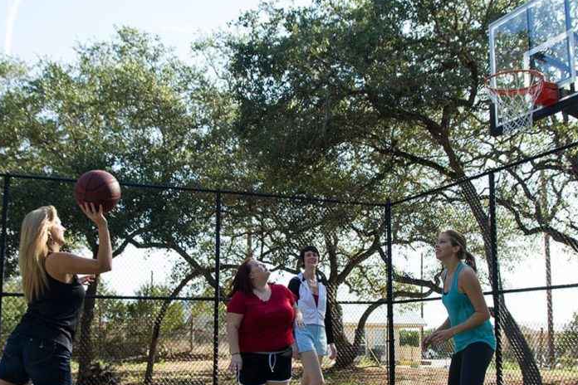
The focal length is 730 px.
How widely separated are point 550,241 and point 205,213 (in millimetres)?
7282

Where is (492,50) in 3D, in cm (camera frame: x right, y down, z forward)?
(258, -180, 929)

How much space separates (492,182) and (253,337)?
4.33 metres

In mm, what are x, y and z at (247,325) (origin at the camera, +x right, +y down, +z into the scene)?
(-317, 1028, 5634)

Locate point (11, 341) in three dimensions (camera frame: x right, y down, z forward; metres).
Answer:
(-1.51, 0.81, 4.00)

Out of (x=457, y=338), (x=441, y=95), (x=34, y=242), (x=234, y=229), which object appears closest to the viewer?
(x=34, y=242)

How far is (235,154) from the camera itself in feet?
58.7

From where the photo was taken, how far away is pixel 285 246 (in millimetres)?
15506

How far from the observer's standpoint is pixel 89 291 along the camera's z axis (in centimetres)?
1474

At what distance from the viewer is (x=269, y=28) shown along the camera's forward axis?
1487 cm

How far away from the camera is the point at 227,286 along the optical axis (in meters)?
17.9

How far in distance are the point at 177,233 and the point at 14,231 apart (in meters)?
3.24

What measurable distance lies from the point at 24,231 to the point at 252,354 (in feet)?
7.38

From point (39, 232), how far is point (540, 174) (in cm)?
1236

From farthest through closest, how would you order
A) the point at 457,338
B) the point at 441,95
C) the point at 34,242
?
the point at 441,95 → the point at 457,338 → the point at 34,242

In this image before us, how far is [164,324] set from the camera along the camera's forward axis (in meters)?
16.5

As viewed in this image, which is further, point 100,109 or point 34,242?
point 100,109

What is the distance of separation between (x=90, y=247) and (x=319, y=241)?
489 centimetres

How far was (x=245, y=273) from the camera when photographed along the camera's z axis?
5.72 metres

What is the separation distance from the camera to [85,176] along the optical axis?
445 cm

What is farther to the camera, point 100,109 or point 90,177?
point 100,109

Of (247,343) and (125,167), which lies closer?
(247,343)

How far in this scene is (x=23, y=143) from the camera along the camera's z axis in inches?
729
